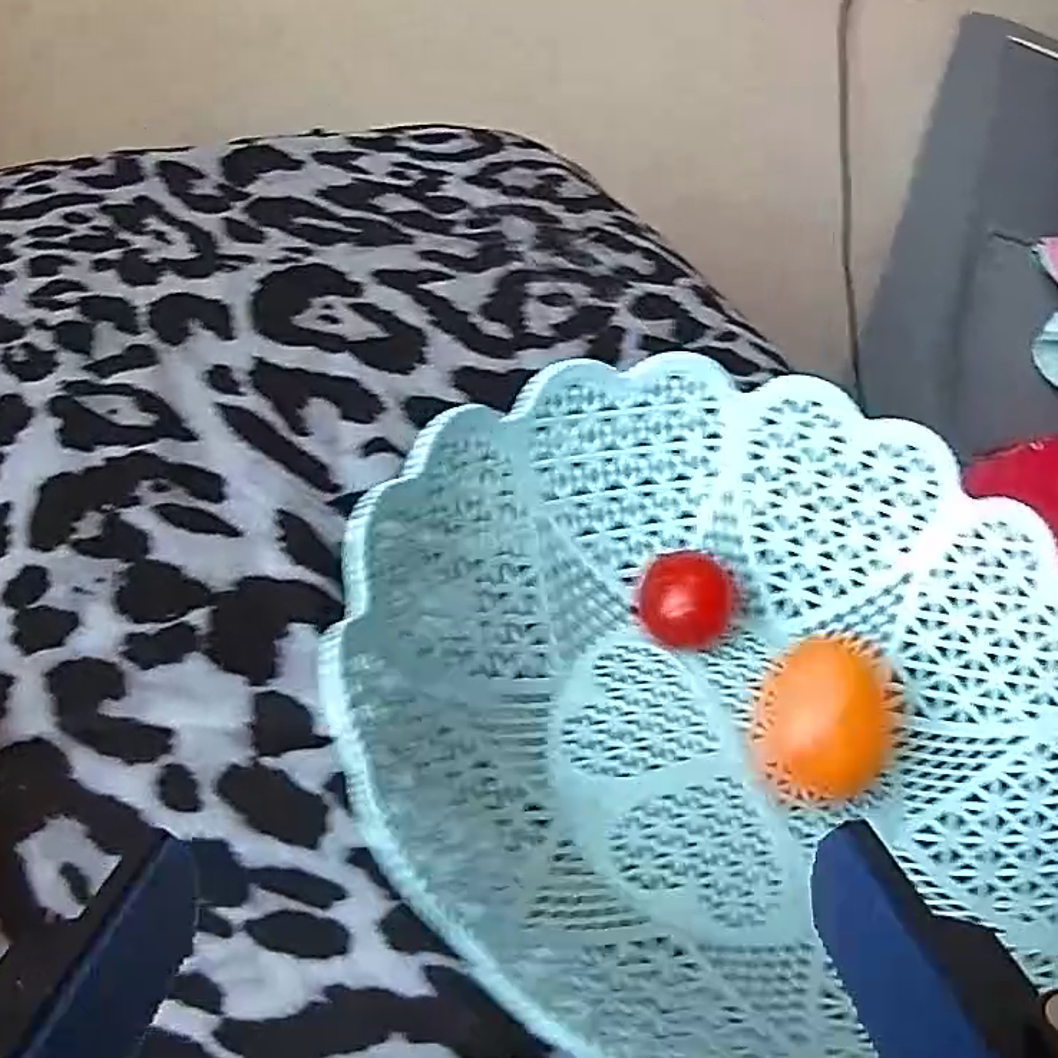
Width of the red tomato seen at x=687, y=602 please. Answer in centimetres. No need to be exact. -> about 3 cm
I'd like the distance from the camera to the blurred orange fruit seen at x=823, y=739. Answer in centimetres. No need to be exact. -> about 22 cm
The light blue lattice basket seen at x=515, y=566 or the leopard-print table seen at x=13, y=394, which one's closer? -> the light blue lattice basket
